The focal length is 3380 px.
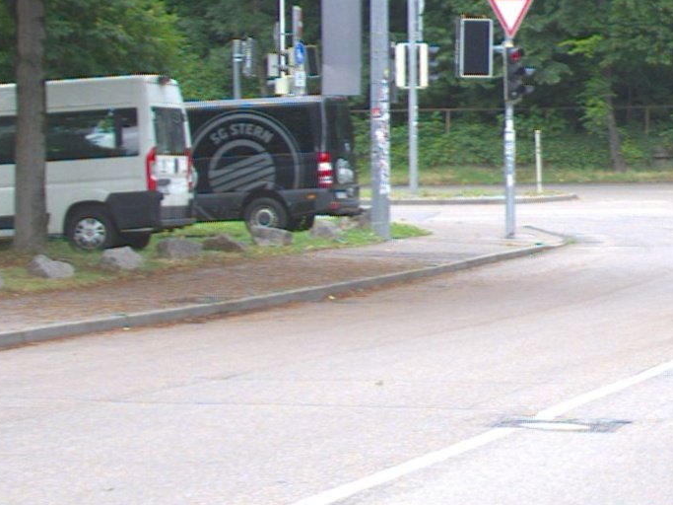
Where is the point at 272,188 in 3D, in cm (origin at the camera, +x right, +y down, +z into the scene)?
(-105, -105, 5615)

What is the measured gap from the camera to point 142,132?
46.7 metres

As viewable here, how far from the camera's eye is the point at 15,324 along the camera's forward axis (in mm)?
30862

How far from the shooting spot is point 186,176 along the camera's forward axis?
46.7m

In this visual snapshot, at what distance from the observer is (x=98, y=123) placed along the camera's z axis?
4706 cm

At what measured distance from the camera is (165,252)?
140ft

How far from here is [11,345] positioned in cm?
2896

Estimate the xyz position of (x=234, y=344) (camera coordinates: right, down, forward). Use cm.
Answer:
(-89, 80, 2973)

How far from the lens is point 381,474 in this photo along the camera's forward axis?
57.0 ft

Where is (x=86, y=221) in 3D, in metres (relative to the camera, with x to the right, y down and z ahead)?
(-3.44, -0.42, 46.98)

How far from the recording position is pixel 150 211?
4685 centimetres

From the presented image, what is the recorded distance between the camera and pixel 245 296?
1490 inches
